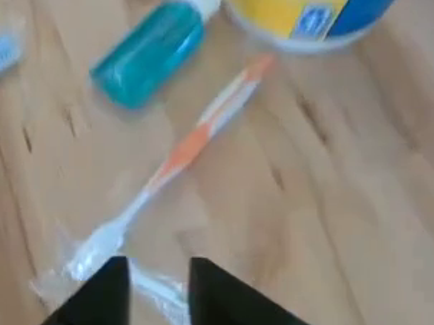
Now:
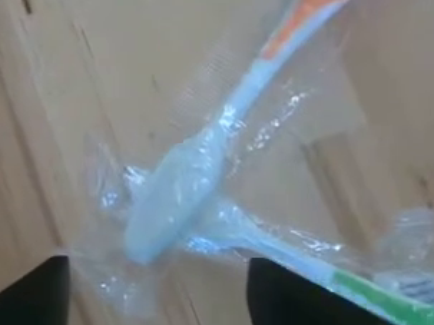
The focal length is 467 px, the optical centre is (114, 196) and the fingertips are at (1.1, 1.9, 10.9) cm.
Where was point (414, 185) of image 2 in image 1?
[232, 256]
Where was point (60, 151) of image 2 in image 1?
[39, 226]
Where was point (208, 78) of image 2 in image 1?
[120, 192]
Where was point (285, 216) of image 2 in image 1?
[161, 268]
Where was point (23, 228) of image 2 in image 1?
[15, 269]
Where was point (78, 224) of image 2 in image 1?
[46, 266]
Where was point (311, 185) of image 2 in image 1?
[176, 253]
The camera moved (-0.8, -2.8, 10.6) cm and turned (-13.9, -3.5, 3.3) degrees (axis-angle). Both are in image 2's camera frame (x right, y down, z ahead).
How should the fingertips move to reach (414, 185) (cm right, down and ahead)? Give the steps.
Same point in image 1: (232, 256)
Lens distortion: small
Without the rotation = (232, 256) rotated by (13.9, 3.5, -3.3) degrees = (263, 134)
Disparity in x = 263 - 414 = -151 px
Pixels from centre = 263 - 114 = 149 px
Depth = (focal length * move right - pixels from centre * move ahead) / disparity = (467 * (-0.8) - 149 * 10.6) / (-151) = (-373.6 - 1579.4) / (-151) = -1953 / (-151) = 12.9 cm
Right of the camera = (x - centre x) * depth / focal length = (414 - 114) * 12.9 / 467 = 8.3 cm
Down from the camera = (y - centre y) * depth / focal length = (185 - 196) * 12.9 / 467 = -0.3 cm
From the fingertips = (right, down, depth) - fingertips = (8.3, -0.3, 12.9) - (1.1, 1.9, 10.9) = (7.2, -2.2, 2.0) cm
Between the fingers? no
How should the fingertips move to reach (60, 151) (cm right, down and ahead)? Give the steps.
Same point in image 1: (39, 226)
Lens distortion: small
Without the rotation = (39, 226) rotated by (13.9, 3.5, -3.3) degrees = (66, 116)
Disparity in y = 116 - 151 = -35 px
Pixels from centre = 116 - 196 = -80 px
Depth = (focal length * move down - pixels from centre * move ahead) / disparity = (467 * (-2.8) - (-80) * 10.6) / (-35) = (-1307.6 - (-848)) / (-35) = -459.6 / (-35) = 13.1 cm
Right of the camera = (x - centre x) * depth / focal length = (60 - 114) * 13.1 / 467 = -1.5 cm
Down from the camera = (y - centre y) * depth / focal length = (151 - 196) * 13.1 / 467 = -1.3 cm
From the fingertips = (right, down, depth) - fingertips = (-1.5, -1.3, 13.1) - (1.1, 1.9, 10.9) = (-2.6, -3.2, 2.2) cm
Between the fingers? no
